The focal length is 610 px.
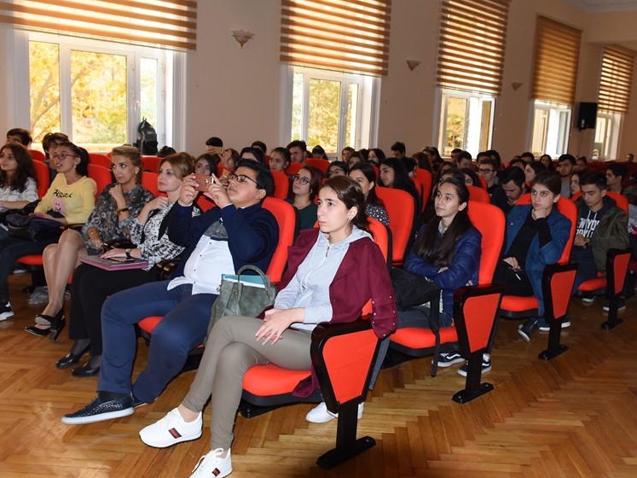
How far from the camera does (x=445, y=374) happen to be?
3456mm

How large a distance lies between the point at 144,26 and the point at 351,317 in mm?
5275

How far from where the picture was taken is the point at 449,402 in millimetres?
3108

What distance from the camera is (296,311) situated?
2.36 m

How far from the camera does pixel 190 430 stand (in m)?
2.54

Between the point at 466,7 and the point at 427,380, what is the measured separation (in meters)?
8.24

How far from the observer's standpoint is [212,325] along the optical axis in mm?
2526

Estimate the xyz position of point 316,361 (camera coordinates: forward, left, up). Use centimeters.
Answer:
(223, 0, -44)

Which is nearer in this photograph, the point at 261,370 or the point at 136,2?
the point at 261,370

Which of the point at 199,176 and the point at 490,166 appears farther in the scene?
the point at 490,166

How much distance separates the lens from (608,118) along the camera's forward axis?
1512 centimetres

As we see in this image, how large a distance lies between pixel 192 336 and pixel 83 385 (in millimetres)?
935

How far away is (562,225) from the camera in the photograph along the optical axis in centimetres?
357

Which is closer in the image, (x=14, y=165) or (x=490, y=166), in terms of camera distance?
(x=14, y=165)

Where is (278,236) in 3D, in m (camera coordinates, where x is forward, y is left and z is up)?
(2.90, 0.19, 0.01)

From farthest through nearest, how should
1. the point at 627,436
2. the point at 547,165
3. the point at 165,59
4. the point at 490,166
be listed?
the point at 547,165 > the point at 165,59 > the point at 490,166 > the point at 627,436

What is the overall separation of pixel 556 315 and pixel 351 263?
70.8 inches

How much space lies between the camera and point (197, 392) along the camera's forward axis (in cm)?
247

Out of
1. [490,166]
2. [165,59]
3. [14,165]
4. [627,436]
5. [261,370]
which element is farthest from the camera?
[165,59]

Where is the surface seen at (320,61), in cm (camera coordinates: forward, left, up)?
(822, -3, 237)

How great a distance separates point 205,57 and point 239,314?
210 inches

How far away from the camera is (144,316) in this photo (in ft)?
9.40

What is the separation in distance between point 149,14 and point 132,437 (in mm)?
5139
